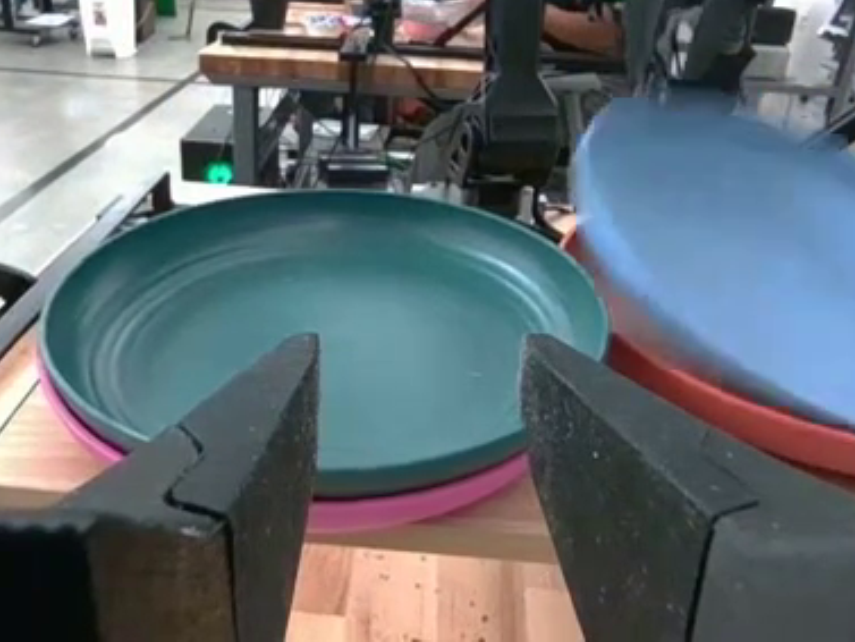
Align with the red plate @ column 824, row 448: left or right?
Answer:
Right for the red plate @ column 824, row 448.
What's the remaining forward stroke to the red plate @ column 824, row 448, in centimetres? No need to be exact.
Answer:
About 9 cm, forward only.
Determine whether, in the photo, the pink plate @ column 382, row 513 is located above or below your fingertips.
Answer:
In the photo, the pink plate @ column 382, row 513 is below the fingertips.
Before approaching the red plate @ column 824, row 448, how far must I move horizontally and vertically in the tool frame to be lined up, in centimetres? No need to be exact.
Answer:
The sideways and vertical offset from the gripper's axis to the red plate @ column 824, row 448 is 13 cm to the right and 8 cm down.
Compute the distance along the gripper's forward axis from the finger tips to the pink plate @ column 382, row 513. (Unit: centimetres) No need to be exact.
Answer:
Roughly 6 cm.
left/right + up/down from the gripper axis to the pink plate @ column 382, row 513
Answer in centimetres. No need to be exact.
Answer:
Move 1 cm to the left and 8 cm down.
